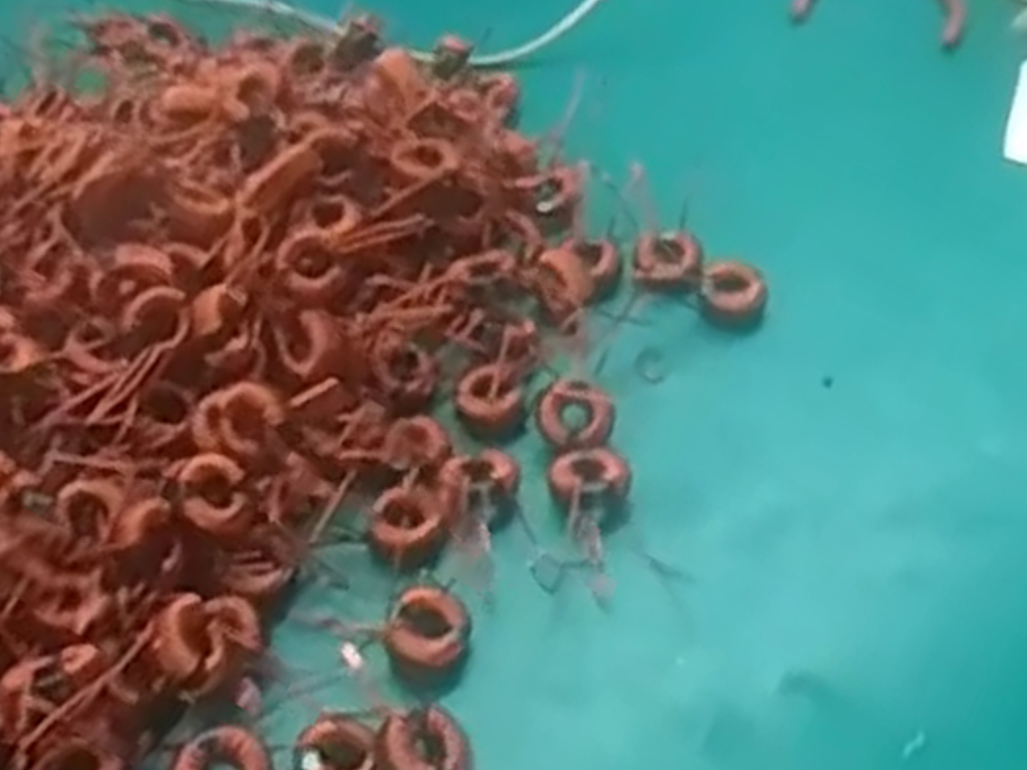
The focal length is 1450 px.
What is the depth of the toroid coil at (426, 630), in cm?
45.9
